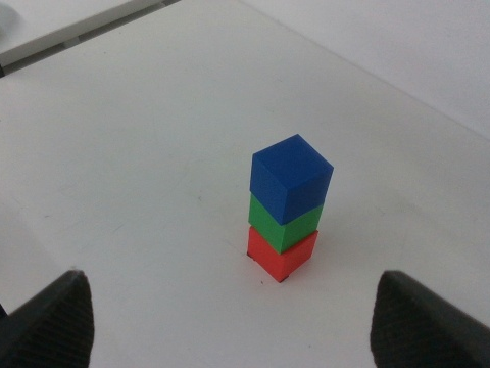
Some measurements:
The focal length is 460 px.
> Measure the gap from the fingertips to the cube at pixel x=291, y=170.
10.7 inches in a straight line.
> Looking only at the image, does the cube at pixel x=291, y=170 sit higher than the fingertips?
Yes.
